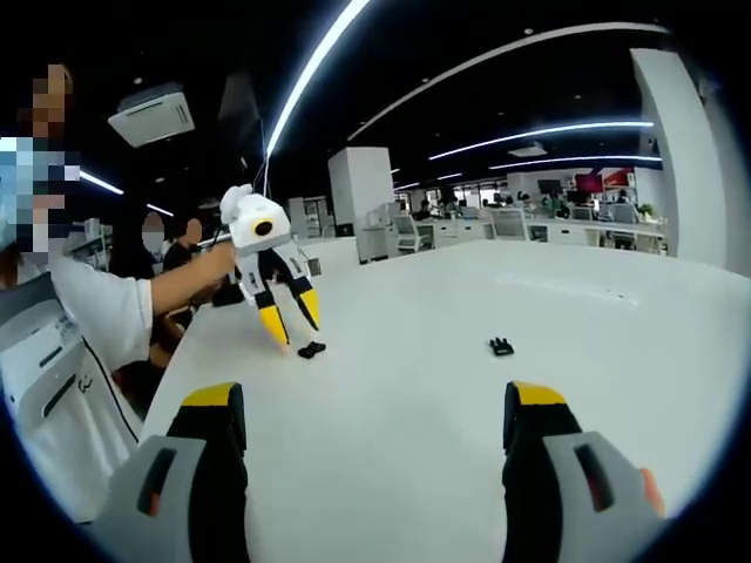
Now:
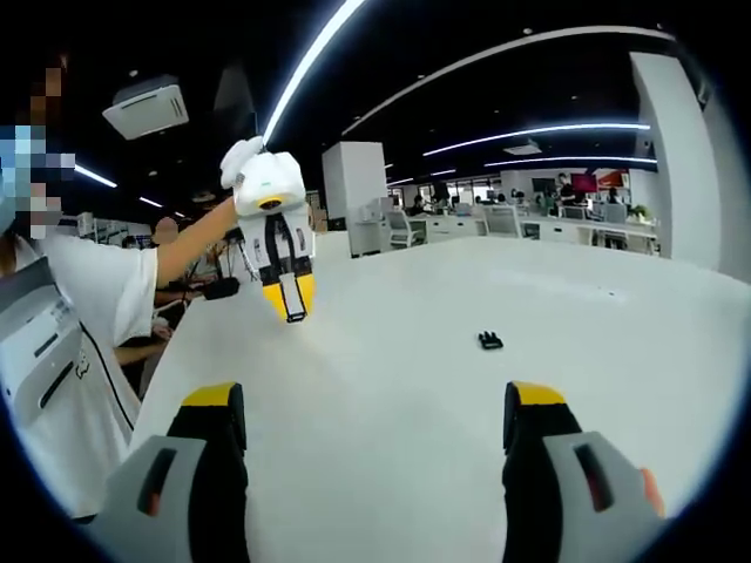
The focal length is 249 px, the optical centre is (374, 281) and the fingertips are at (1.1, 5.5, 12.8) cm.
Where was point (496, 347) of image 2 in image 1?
[507, 353]
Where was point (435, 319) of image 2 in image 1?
[444, 326]
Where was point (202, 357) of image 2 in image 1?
[207, 364]
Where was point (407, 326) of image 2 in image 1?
[416, 334]
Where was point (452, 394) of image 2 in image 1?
[461, 402]
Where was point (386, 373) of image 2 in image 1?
[394, 382]
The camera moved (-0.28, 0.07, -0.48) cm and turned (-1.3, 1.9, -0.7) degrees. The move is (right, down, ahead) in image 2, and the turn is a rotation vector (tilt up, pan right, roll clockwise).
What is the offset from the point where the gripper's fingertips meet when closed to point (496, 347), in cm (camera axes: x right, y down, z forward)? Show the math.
In image 1: (507, 353)
Lens distortion: too large to triangulate
Depth by eye ~ 21.5 cm
Right of the camera ~ 11.9 cm
Down from the camera ~ 6.4 cm
Offset = (right, down, depth) - fingertips = (11.9, 6.4, 21.5) - (1.1, 5.5, 12.8) = (10.8, 0.9, 8.7) cm
If I closed now, would that point be between the fingertips? no
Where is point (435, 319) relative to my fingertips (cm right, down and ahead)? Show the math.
In image 1: (444, 326)
Lens distortion: small
With the camera's turn undone = (444, 326) rotated by (1.3, -1.9, 0.7) degrees = (434, 321)
Disparity in y = 321 - 319 = 2 px, too small to triangulate
Depth by eye ~ 29.9 cm
Right of the camera ~ 7.6 cm
Down from the camera ~ 4.7 cm
Offset = (right, down, depth) - fingertips = (7.6, 4.7, 29.9) - (1.1, 5.5, 12.8) = (6.5, -0.8, 17.1) cm
If I closed now, would that point be between the fingertips? no
